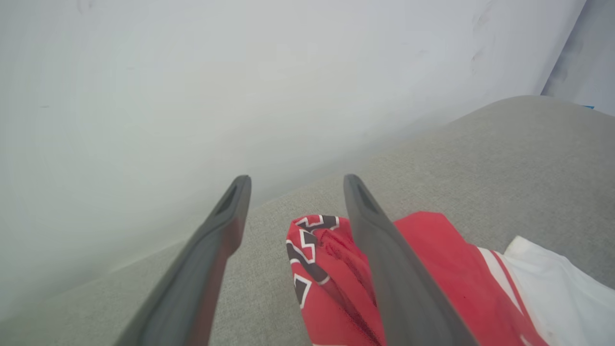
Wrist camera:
[request] Let me know whether the spot at (369, 147) is farther from the camera than 0.4 meters.
[reply] yep
[request] Estimate how far from the lens the spot at (185, 20) is.
[reply] 0.304 meters
[request] Distance, the spot at (190, 11) to the spot at (245, 149)?
[reply] 0.224 meters
[request] What distance separates the spot at (245, 149) from the camera?
[reply] 0.440 meters
